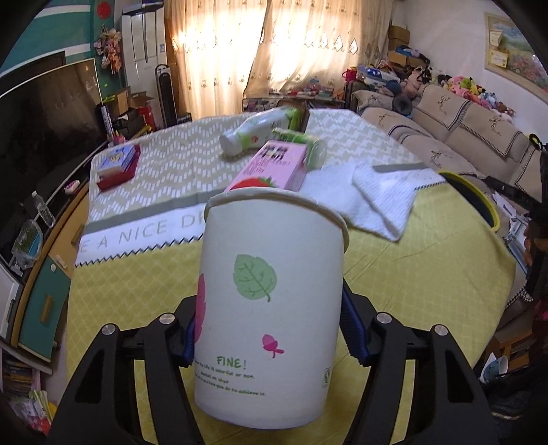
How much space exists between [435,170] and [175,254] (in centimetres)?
143.8

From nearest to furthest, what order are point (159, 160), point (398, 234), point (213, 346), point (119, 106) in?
point (213, 346) → point (398, 234) → point (159, 160) → point (119, 106)

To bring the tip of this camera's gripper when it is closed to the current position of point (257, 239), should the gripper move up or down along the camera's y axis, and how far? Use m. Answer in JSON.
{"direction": "up", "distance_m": 0.030}

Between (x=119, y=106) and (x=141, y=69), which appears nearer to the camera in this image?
(x=119, y=106)

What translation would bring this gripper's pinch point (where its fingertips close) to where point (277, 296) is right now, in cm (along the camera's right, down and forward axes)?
(0.2, -1.2, -6.5)

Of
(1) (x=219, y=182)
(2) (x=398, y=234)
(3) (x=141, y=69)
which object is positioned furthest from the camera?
(3) (x=141, y=69)

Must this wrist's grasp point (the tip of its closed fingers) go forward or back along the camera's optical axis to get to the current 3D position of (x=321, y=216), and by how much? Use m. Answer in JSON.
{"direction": "back", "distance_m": 0.050}

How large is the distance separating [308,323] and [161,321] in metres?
0.06

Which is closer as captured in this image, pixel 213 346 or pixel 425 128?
pixel 213 346

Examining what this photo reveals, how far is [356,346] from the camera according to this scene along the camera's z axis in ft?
0.21

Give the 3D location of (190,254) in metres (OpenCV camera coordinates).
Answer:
(-0.074, 0.026, 0.182)

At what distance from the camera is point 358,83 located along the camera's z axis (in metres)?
1.91

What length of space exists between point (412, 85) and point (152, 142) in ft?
8.82

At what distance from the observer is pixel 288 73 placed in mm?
2251

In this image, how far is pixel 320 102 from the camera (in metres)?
2.25

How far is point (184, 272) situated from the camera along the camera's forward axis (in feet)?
0.55

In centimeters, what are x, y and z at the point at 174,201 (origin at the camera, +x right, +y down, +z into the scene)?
(-11.8, -3.0, 23.6)

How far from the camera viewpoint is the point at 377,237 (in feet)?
0.66

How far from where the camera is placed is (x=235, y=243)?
0.07m

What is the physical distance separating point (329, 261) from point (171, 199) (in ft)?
0.73

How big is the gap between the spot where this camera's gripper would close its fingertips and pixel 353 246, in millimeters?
102

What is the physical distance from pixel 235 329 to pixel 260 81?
2969 mm

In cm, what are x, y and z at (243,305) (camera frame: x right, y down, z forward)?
(-0.9, 2.6, 6.5)

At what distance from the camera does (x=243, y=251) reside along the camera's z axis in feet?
0.24

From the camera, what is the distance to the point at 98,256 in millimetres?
172

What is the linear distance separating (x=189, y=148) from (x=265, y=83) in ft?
8.70

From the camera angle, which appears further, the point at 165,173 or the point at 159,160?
the point at 159,160
